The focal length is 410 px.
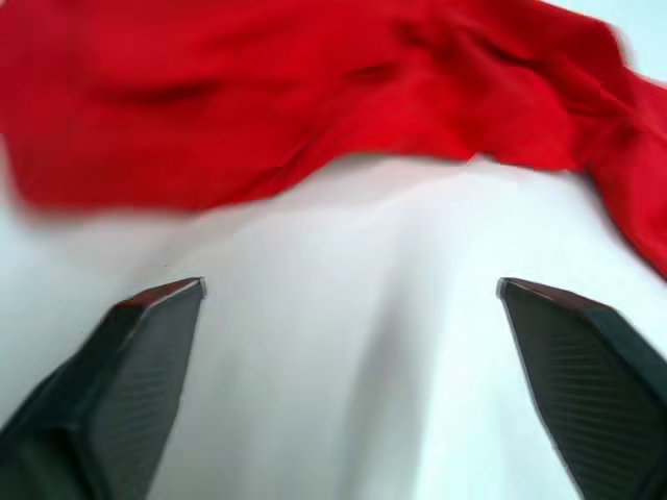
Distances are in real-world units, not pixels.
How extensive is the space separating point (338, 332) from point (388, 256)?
0.126 ft

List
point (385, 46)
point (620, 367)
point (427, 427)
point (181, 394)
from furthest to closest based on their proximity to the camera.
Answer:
point (385, 46)
point (427, 427)
point (181, 394)
point (620, 367)

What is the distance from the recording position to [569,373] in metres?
0.07

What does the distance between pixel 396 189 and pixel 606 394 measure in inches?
4.99

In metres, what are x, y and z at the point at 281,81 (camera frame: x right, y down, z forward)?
(-0.021, -0.065, 0.162)

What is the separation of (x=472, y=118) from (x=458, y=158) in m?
0.02

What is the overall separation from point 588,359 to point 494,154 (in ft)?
0.52

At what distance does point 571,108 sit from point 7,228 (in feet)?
0.86

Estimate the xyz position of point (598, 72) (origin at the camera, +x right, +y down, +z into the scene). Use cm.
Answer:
(14.1, -9.3, 21.6)

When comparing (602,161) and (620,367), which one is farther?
(602,161)

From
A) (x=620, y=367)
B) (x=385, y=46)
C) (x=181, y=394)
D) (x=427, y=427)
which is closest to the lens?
(x=620, y=367)

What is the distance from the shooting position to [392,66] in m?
0.19

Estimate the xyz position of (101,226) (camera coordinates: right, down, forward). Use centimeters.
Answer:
(-7.7, -0.7, 13.5)

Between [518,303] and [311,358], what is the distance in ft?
0.22

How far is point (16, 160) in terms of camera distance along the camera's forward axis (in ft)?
0.42

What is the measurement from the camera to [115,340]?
0.06 meters

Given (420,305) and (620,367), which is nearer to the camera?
(620,367)

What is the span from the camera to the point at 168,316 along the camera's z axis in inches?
3.11

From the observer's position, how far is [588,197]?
21.5 cm

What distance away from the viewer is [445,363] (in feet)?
0.47

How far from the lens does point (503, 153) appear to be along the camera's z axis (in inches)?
8.07

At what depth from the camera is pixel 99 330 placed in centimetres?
6.7

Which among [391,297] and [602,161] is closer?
[391,297]
